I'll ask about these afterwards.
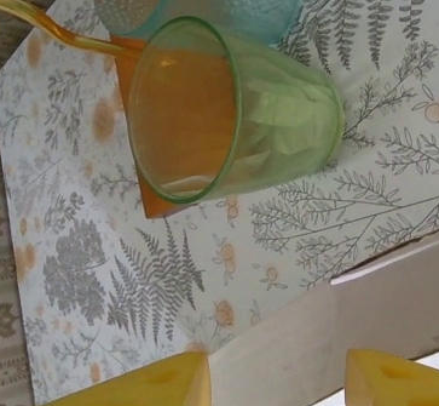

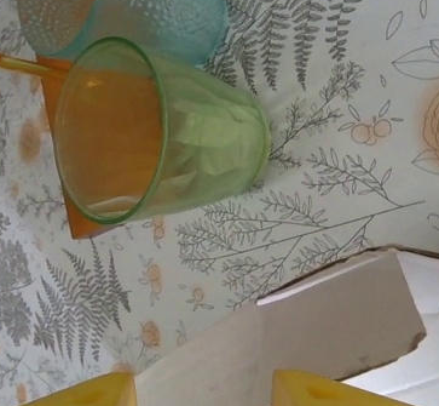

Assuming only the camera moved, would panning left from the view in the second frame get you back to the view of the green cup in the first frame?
Yes
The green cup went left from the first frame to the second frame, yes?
Yes
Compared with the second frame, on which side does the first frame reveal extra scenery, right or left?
Left
